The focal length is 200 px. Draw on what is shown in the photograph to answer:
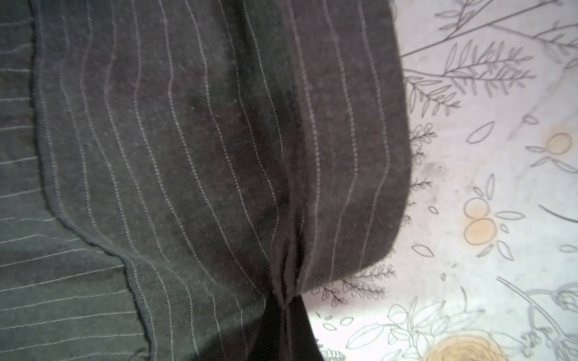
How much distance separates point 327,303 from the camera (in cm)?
9.6

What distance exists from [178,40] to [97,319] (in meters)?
0.121

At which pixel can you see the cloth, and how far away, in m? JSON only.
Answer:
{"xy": [284, 309], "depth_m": 0.073}

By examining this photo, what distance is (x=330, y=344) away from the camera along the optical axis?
3.91 inches

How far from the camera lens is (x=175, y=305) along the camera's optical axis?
0.094 m

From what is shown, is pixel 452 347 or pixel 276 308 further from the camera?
pixel 452 347

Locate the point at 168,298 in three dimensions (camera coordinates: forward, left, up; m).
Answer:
(0.093, 0.054, -0.053)

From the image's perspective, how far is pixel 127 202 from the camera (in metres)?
0.078

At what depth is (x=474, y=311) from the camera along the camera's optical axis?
91 mm

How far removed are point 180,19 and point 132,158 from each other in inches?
1.91

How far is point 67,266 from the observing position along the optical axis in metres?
0.088

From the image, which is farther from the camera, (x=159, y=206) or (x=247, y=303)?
(x=247, y=303)

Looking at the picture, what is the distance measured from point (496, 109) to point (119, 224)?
15.4 centimetres

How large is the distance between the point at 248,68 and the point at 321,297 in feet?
0.319

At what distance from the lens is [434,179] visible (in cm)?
8.5

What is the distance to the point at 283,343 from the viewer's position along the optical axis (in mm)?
63

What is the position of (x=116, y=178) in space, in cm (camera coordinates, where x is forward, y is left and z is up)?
(7.6, 6.4, -0.1)
